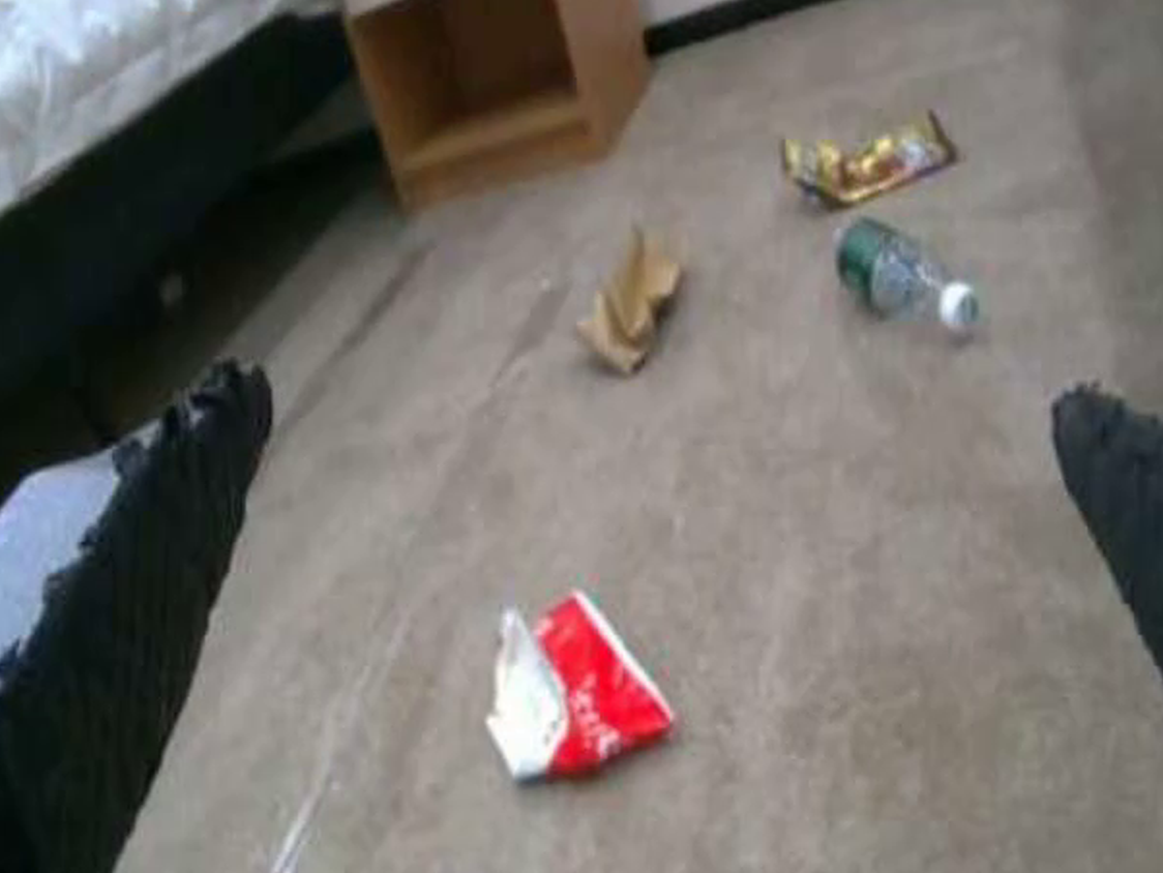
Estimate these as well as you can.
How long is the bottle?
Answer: Approx. 15.0 cm.
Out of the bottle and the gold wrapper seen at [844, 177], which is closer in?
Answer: The bottle.
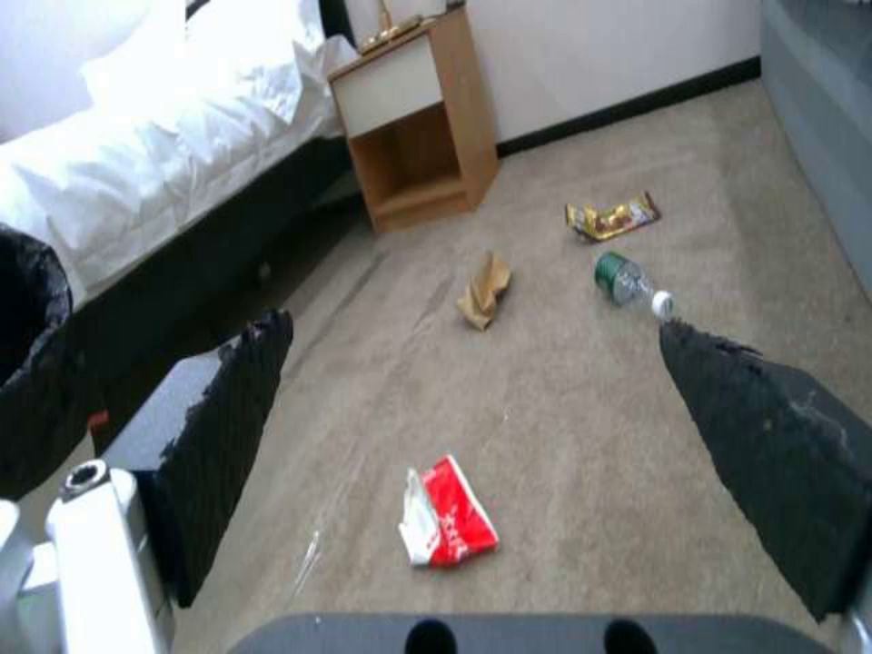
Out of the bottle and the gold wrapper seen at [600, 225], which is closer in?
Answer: The bottle.
